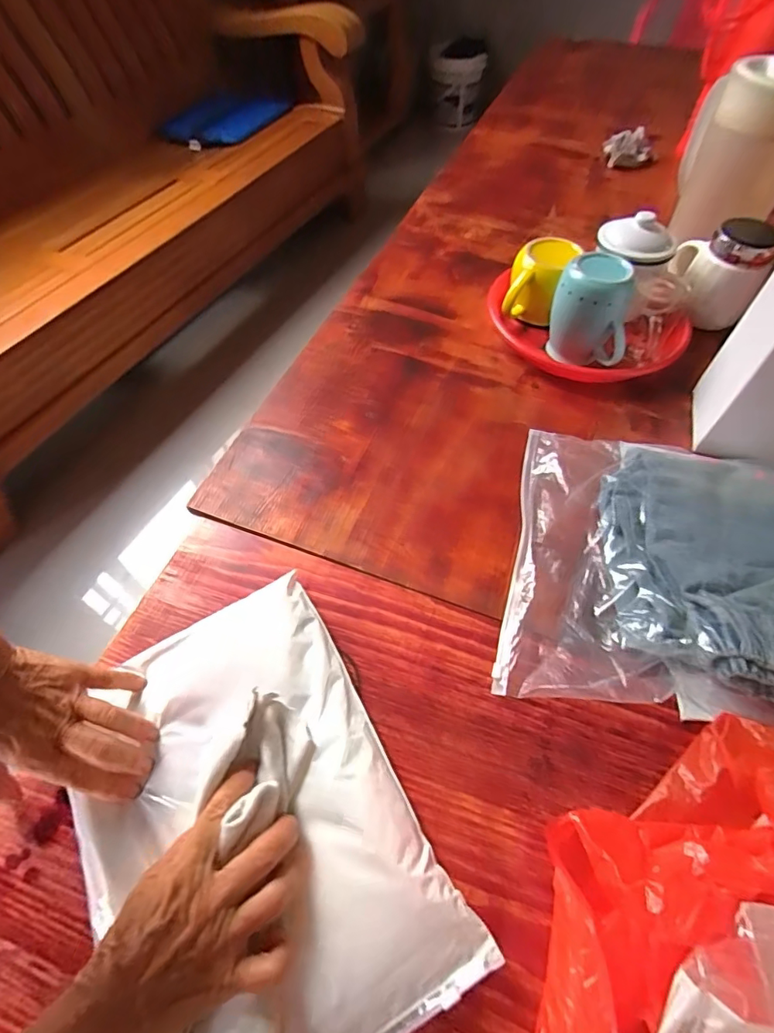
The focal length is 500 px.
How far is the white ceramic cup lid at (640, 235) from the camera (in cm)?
61.4
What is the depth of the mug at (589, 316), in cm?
60.5
